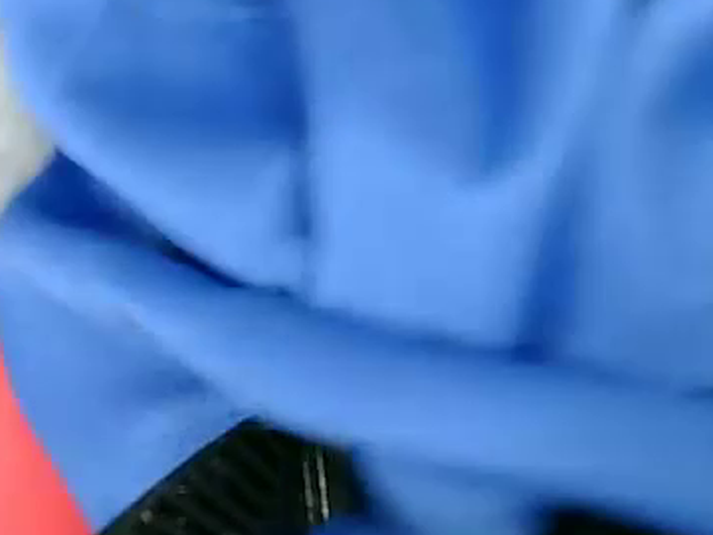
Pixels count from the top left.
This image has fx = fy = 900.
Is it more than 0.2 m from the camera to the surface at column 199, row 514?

no

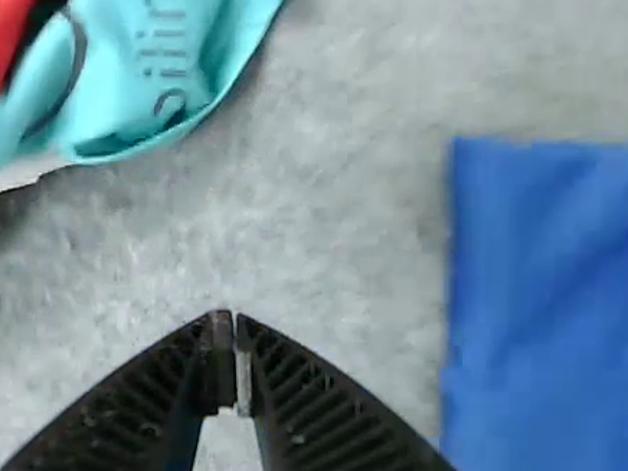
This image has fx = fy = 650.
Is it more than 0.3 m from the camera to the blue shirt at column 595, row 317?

no

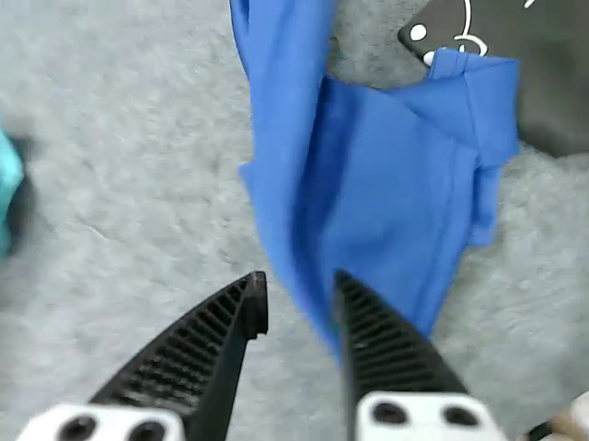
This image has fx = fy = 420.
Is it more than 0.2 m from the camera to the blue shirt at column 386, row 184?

yes

